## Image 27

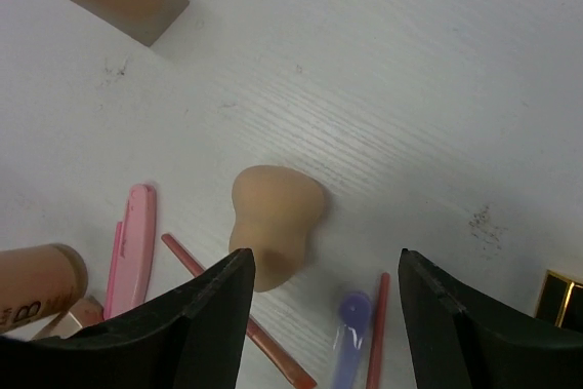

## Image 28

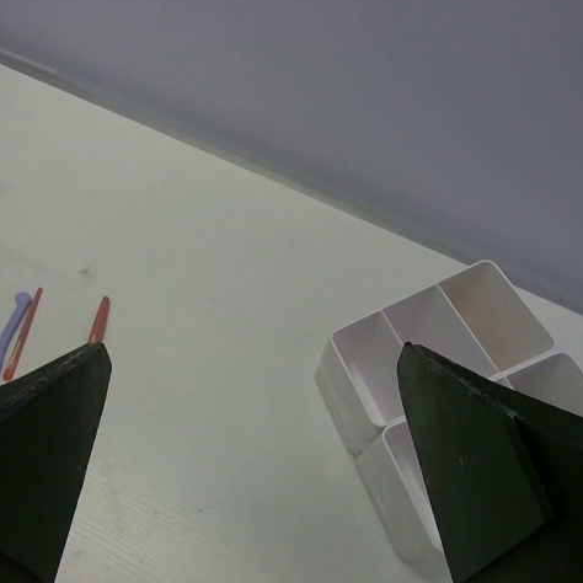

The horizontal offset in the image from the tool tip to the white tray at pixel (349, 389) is 83 millimetres right.
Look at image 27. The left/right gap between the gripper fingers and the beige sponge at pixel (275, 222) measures 20 millimetres left.
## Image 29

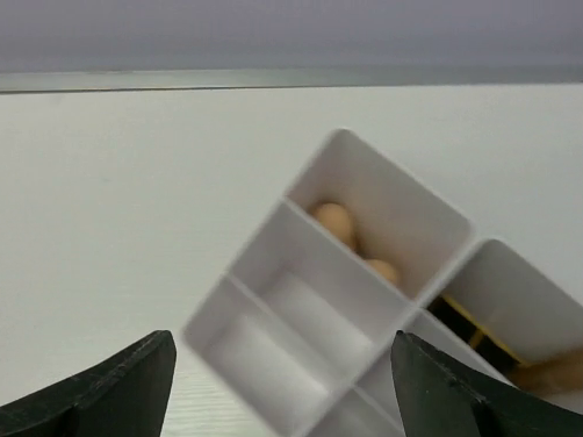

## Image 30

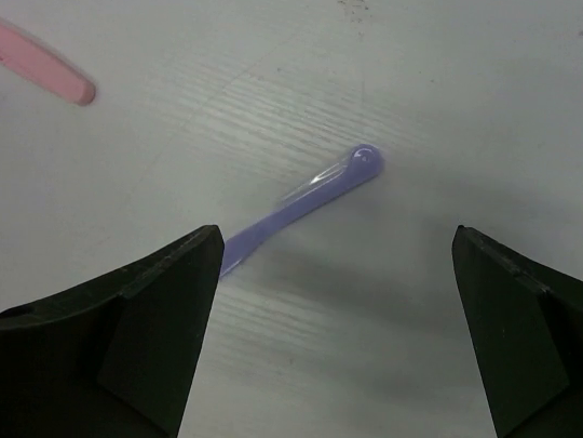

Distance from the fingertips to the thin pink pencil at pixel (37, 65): 163 millimetres.
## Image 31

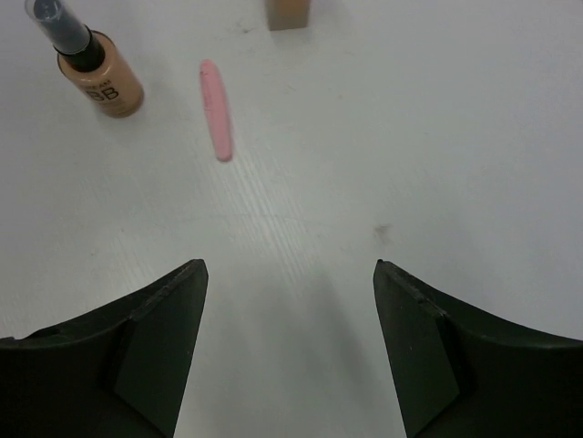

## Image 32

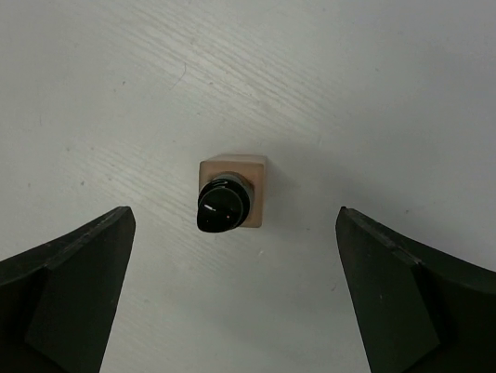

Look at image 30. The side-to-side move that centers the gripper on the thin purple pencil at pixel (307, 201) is 13 millimetres left.
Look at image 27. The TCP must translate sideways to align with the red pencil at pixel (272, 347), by 25 millimetres left.
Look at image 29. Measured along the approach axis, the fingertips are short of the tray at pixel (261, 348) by 102 millimetres.
